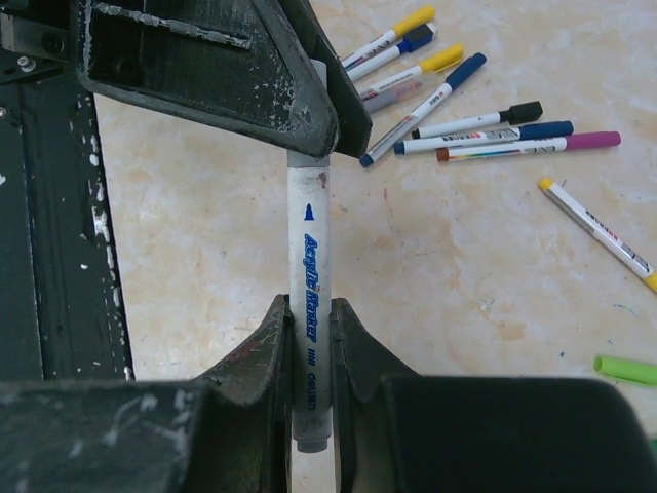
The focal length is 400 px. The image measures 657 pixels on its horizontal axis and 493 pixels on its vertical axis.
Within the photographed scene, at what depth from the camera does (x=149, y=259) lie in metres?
0.322

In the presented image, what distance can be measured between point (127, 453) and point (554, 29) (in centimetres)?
44.0

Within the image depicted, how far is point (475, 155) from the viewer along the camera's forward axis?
0.318m

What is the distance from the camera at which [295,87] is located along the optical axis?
0.104 meters

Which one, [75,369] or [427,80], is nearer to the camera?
[75,369]

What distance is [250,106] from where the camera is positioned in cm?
11.0

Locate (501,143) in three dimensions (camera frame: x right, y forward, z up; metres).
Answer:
(0.139, 0.320, 0.085)

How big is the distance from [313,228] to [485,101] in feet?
0.930

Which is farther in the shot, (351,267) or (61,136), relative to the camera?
(61,136)

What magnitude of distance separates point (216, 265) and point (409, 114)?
20.3 centimetres

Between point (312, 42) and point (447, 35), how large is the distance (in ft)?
0.949

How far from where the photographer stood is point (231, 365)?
85mm

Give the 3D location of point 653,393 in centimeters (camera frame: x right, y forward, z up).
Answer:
(22.3, 27.3, -9.9)

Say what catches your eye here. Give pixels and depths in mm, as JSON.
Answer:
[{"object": "pen", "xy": [308, 221], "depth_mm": 120}]

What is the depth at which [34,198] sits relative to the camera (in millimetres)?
338

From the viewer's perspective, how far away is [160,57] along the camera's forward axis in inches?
4.58

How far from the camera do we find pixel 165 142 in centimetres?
34.8
